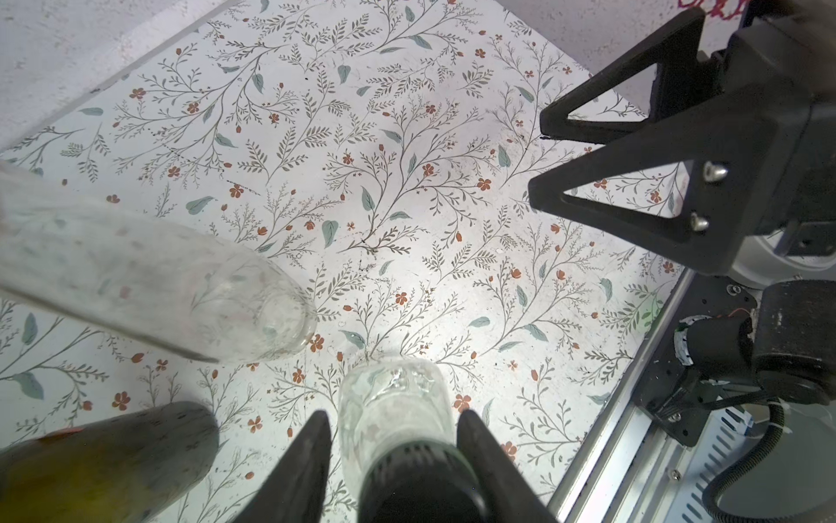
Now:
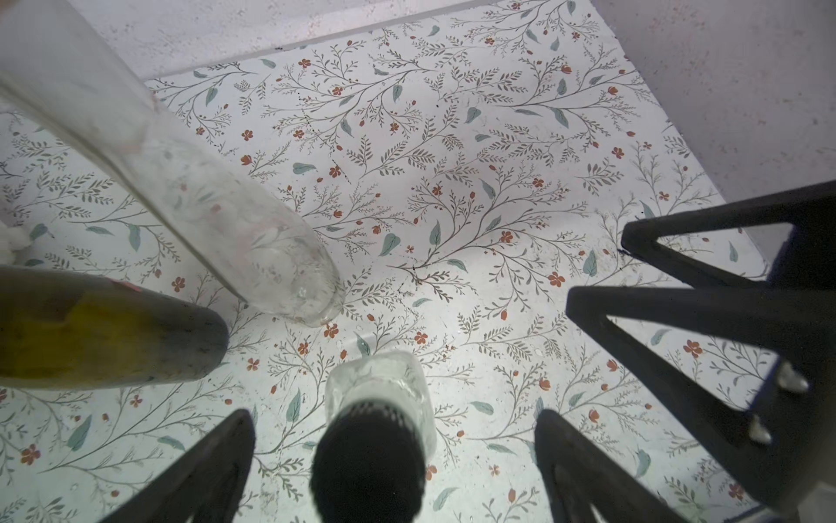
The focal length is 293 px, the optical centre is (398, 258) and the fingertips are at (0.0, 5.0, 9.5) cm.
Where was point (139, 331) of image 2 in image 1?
[104, 474]
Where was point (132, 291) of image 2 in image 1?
[70, 435]
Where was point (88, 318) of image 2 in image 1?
[31, 499]
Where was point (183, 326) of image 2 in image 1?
[154, 435]
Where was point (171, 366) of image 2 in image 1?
[164, 485]
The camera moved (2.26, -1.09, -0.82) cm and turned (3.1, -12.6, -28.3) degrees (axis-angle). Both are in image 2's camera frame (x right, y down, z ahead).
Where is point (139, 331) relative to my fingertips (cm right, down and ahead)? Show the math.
In image 1: (104, 474)
Lens distortion: small, but non-square pixels can throw off triangulation
Estimated depth: about 22.5 cm
Right of the camera: about -19.9 cm
Down from the camera: about 5.3 cm
From the fingertips = (right, down, depth) - fingertips = (-19.9, 5.3, 22.5) - (0.0, 5.0, 9.5) = (-19.9, 0.3, 13.0) cm
If I closed now, would that point be between the fingertips? no
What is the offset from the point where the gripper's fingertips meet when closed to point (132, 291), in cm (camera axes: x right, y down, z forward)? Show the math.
In image 1: (70, 435)
Lens distortion: small, but non-square pixels can throw off triangulation
Estimated depth: about 22.5 cm
Right of the camera = (x - centre x) * depth / focal length = (132 - 398) * 22.5 / 293 = -20.4 cm
Down from the camera = (y - centre y) * depth / focal length = (291 - 258) * 22.5 / 293 = 2.5 cm
From the fingertips = (right, down, depth) - fingertips = (-20.4, 2.5, 22.5) - (0.0, 5.0, 9.5) = (-20.4, -2.5, 13.0) cm
If I closed now, would that point be between the fingertips? no
